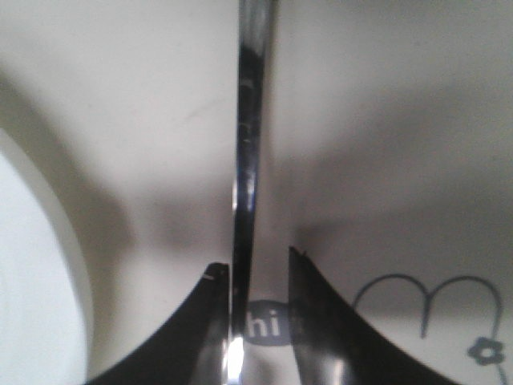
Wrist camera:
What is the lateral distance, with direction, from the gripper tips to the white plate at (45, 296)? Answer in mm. 76 mm to the left
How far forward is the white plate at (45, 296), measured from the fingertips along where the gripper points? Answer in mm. 18 mm
